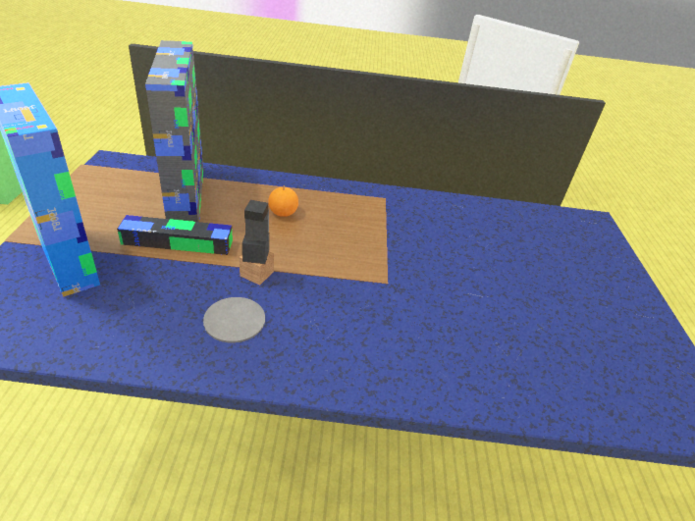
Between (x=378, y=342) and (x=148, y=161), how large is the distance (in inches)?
28.43

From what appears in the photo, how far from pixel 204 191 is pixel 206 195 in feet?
0.055

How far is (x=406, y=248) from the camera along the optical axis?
0.978 metres

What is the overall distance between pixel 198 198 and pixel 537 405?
0.709 m

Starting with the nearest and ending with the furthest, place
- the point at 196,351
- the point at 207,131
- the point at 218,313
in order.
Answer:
the point at 196,351, the point at 218,313, the point at 207,131

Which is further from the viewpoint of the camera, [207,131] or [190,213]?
[207,131]

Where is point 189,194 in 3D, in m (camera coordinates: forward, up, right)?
(0.903, 0.122, -0.291)

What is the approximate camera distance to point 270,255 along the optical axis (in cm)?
84.9

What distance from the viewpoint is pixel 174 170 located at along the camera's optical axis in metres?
0.866

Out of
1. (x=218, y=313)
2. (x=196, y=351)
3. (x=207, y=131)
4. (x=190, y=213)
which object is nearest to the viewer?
(x=196, y=351)

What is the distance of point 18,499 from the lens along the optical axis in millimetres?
1184

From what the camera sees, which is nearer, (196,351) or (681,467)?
(196,351)

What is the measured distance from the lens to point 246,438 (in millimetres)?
1373

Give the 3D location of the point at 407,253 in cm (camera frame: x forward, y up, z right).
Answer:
(96.6, 1.4, 11.7)

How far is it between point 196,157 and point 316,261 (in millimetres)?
319

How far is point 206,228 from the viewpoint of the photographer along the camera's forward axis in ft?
2.948

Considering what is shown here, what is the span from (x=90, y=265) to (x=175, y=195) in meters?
0.198

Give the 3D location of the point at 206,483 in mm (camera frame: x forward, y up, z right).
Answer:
(1265, -570, -361)

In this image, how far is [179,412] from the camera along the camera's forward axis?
1411mm

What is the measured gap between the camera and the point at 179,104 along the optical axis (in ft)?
2.607

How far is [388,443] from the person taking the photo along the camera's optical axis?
1407 millimetres

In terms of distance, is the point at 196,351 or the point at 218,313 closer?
the point at 196,351

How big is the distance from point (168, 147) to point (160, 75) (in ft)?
0.385
